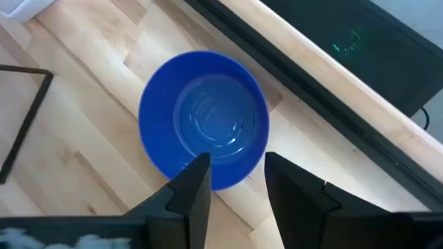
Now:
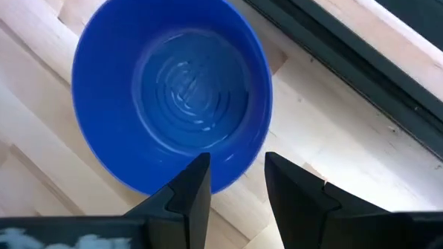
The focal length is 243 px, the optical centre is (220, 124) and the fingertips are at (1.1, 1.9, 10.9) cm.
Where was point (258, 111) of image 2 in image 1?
[260, 133]
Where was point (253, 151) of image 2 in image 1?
[255, 160]
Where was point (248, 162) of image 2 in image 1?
[251, 167]
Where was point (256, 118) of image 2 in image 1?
[259, 138]
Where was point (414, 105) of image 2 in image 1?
[364, 134]
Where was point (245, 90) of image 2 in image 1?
[253, 118]
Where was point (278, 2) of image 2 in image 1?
[276, 64]
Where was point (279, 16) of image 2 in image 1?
[277, 72]
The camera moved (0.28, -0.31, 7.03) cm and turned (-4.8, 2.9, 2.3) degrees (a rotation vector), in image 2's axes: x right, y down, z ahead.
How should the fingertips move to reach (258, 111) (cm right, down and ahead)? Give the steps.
Same point in image 1: (260, 133)
Lens distortion: small, but the point shifts too little to triangulate reliably
Depth ≈ 15.4 cm
Right of the camera = (x - centre x) · depth / focal length = (258 - 220) · 15.4 / 243 = 2.4 cm
Down from the camera = (y - centre y) · depth / focal length = (111 - 124) · 15.4 / 243 = -0.8 cm
From the fingertips = (right, down, depth) - fingertips = (2.4, -0.8, 15.4) - (1.1, 1.9, 10.9) = (1.3, -2.7, 4.5) cm
Between the fingers? no
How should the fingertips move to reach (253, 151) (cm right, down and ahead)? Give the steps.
Same point in image 1: (255, 160)
Lens distortion: small
Corrected for the turn = (255, 160) rotated by (4.8, -2.9, -2.3) degrees = (243, 138)
Parallax in y = 138 - 151 = -13 px
Pixels from centre = 138 - 124 = 14 px
Depth = (focal length · move down - pixels from centre · move ahead) / parallax = (243 · (-0.31) - 14 · 7.03) / (-13) = (-75.33 - 98.42) / (-13) = -173.75 / (-13) = 13.4 cm
Right of the camera = (x - centre x) · depth / focal length = (253 - 220) · 13.4 / 243 = 1.8 cm
Down from the camera = (y - centre y) · depth / focal length = (151 - 124) · 13.4 / 243 = 1.5 cm
From the fingertips = (right, down, depth) - fingertips = (1.8, 1.5, 13.4) - (1.1, 1.9, 10.9) = (0.7, -0.4, 2.5) cm
Between the fingers? no
